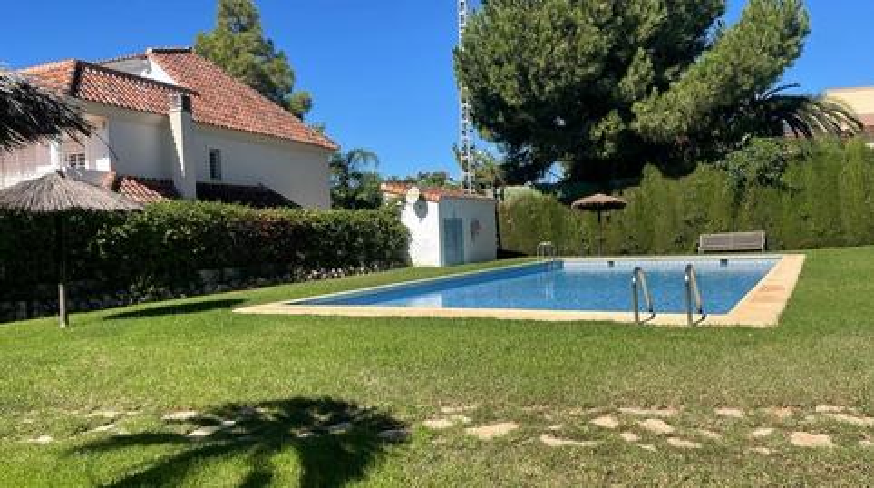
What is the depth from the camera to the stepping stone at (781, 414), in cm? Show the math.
Edges: (765, 412), (794, 412)
Physical size across the line of sight: about 21.8 cm
Apparent size = 794 - 765 = 29 px
Focal length: about 780 px
Depth = focal length * physical size / apparent size = 780 * 21.8 / 29 = 586.3 cm
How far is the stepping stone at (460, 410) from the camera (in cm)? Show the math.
Edges: (439, 410), (476, 408)
Physical size across the line of sight: about 30.4 cm
Apparent size = sqrt((476 - 439)^2 + (410 - 408)^2) = 37 px
Depth = focal length * physical size / apparent size = 780 * 30.4 / 37 = 640.9 cm
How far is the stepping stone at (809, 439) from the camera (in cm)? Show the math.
Edges: (789, 437), (833, 442)
Physical size across the line of sight: about 30.5 cm
Apparent size = sqrt((833 - 789)^2 + (442 - 437)^2) = 44 px
Depth = focal length * physical size / apparent size = 780 * 30.5 / 44 = 540.7 cm
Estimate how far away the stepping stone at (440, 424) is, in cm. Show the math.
Edges: (423, 425), (454, 423)
Physical size across the line of sight: about 24.1 cm
Apparent size = sqrt((454 - 423)^2 + (425 - 423)^2) = 31 px
Depth = focal length * physical size / apparent size = 780 * 24.1 / 31 = 606.4 cm
